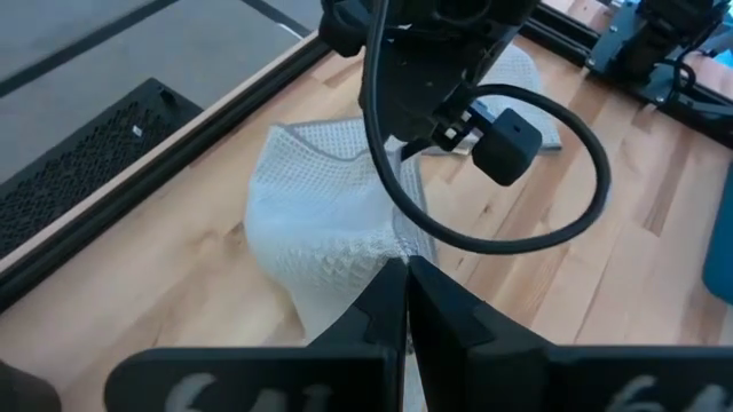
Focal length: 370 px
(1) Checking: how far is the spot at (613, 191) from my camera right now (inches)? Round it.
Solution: 19 inches.
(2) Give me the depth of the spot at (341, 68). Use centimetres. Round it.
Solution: 52 centimetres.
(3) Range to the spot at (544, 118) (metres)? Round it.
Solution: 0.51 metres.
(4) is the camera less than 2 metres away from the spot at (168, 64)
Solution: Yes.
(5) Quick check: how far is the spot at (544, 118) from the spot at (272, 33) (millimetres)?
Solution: 1595 millimetres.
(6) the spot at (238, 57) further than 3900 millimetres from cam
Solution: No.
